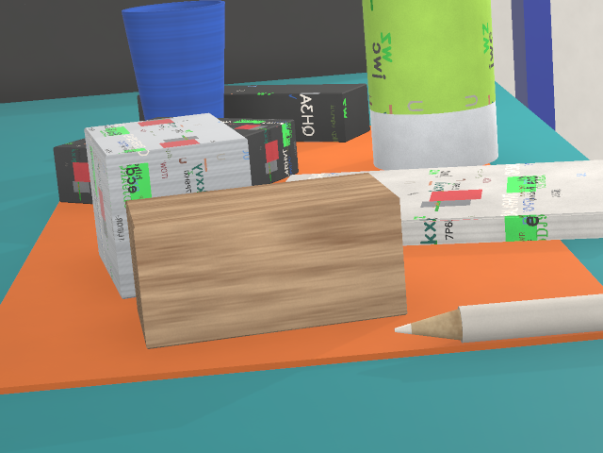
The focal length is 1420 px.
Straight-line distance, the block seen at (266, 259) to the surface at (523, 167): 298 millimetres.
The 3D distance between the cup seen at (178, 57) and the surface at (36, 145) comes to 219 millimetres.
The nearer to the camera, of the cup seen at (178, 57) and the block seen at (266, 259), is the block.
